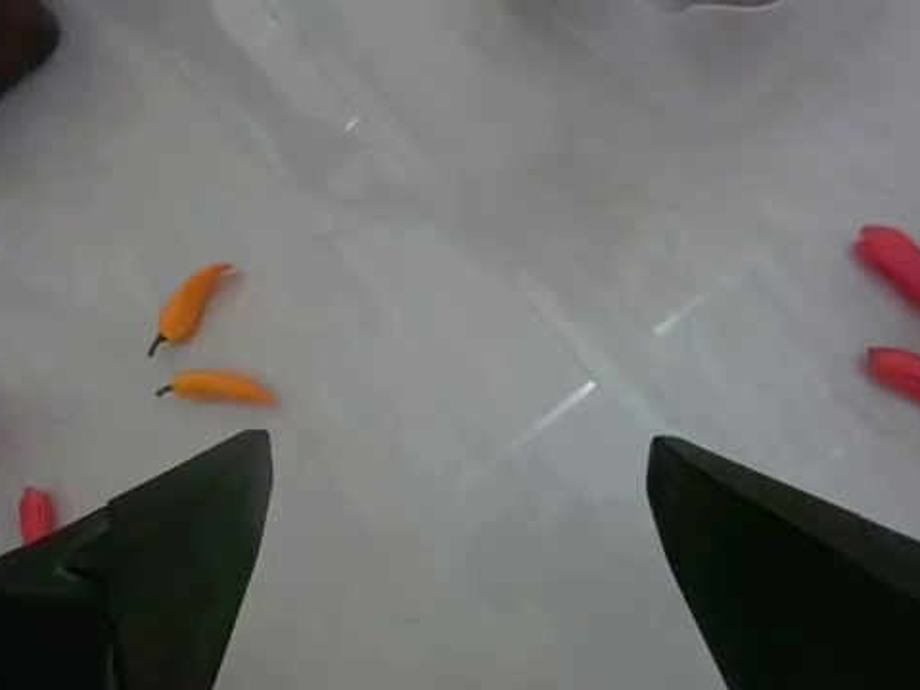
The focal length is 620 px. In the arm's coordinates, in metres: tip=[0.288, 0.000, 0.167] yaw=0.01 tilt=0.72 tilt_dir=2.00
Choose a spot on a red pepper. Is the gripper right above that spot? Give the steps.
Red pepper: at (888, 250)
Spot straight below the gripper: (569, 499)
Error right in the image ≈ 0.132 m
Error up in the image ≈ 0.096 m
Image right, in the arm's axes = (cos(yaw), sin(yaw)) = (cos(0.01), sin(0.01)) = (1.000, 0.010)
Image up, in the arm's axes = (-sin(yaw), cos(yaw)) = (-0.010, 1.000)
Move = error right × image right + error up × image up = 0.132 × (1.000, 0.010) + 0.096 × (-0.010, 1.000) = (0.131, 0.097) m
New position = tip + move = (0.288, 0.000) + (0.131, 0.097) = (0.419, 0.097) m
Length of the move = √(0.131² + 0.097²) = 0.163 m
Lined up (within 0.02 m)? 0.163 ≥ 0.02, so no
